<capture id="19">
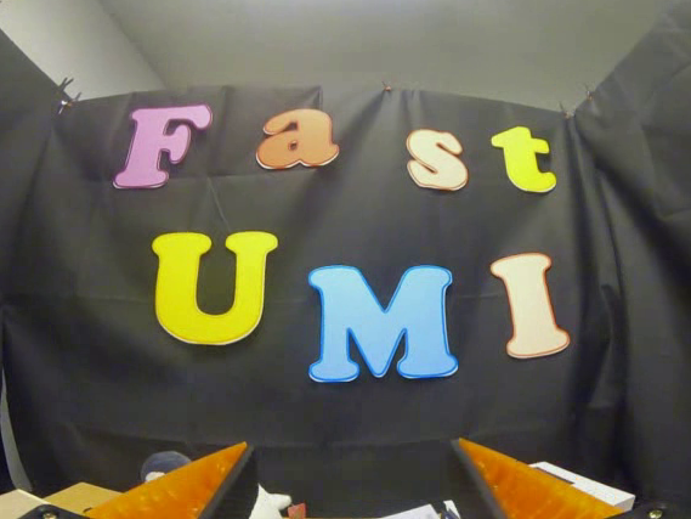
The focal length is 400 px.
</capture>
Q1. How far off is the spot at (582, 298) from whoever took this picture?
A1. 91.9cm

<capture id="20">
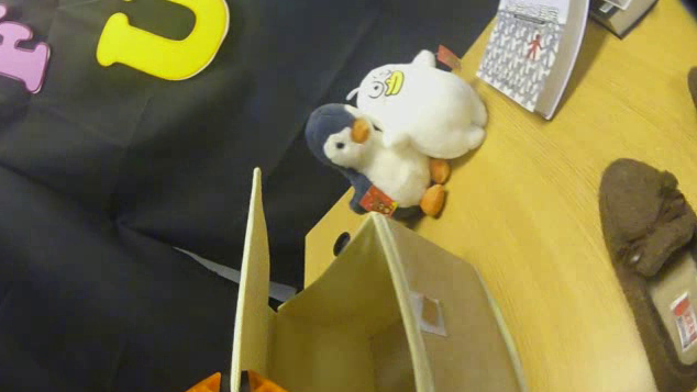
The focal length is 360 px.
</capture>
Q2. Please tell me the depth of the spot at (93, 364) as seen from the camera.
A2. 55.4cm

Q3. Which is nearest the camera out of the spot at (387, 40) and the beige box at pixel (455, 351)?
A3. the beige box at pixel (455, 351)

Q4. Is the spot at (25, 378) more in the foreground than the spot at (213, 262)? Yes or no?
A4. yes

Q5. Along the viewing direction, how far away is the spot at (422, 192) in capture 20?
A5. 52.4cm

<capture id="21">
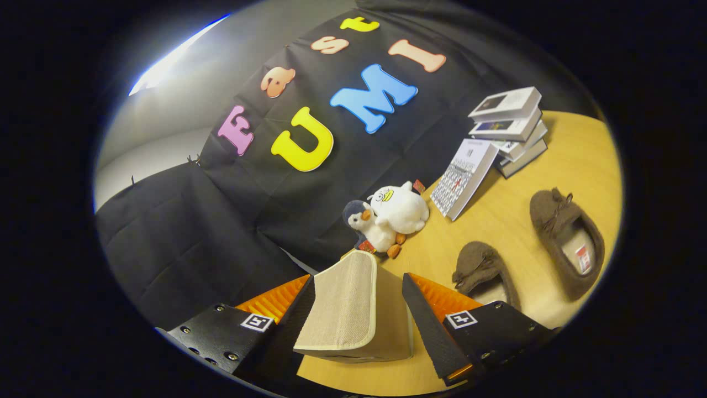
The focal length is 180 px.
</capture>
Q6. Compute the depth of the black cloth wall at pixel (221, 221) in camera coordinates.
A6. 81.1cm

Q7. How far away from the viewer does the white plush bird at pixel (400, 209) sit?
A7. 53.3cm

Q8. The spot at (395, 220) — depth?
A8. 54.0cm

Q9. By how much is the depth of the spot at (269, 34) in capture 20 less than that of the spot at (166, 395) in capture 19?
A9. 12.7cm

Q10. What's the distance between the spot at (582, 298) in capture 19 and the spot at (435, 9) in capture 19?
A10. 213.3cm

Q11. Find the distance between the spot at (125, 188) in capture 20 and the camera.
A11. 85.9cm

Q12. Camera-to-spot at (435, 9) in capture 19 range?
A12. 192.9cm

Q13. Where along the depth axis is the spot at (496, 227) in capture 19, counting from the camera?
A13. 102.4cm

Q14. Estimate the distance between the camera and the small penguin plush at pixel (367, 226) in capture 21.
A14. 55.9cm

